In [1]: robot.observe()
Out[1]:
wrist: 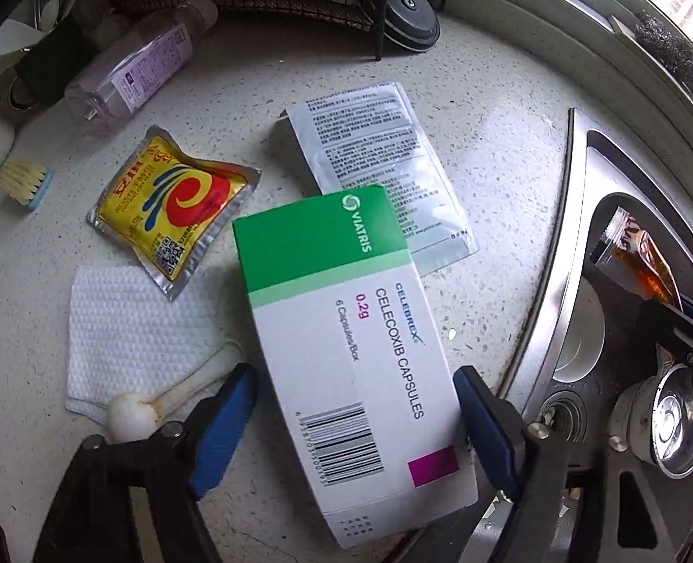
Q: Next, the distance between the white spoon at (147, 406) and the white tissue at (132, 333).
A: approximately 0.033 m
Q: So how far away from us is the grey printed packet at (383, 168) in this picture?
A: approximately 0.126 m
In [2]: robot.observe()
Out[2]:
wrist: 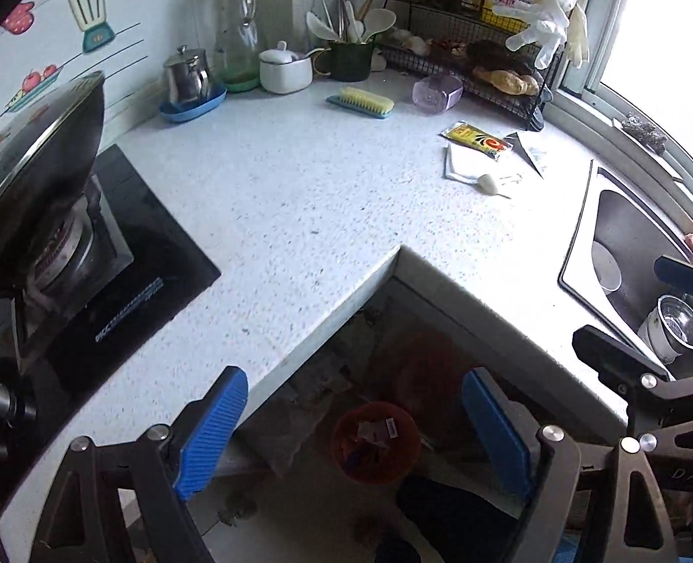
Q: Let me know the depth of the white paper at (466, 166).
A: approximately 0.347 m
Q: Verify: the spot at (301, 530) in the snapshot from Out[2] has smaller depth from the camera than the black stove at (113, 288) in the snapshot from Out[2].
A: no
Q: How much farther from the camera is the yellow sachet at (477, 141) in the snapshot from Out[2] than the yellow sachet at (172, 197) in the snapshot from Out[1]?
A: 0.265 m
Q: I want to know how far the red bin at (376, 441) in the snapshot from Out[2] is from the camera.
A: approximately 0.793 m
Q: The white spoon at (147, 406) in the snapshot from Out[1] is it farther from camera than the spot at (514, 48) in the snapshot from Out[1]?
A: no
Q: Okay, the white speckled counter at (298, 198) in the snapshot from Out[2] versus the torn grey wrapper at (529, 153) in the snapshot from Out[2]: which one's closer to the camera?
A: the white speckled counter
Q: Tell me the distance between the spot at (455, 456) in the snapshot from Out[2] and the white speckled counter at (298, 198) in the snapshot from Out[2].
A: approximately 0.794 m
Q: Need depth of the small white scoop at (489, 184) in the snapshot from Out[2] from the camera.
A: approximately 0.325 m
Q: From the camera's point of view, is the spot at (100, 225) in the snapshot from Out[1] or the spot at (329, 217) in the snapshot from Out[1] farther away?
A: the spot at (100, 225) in the snapshot from Out[1]
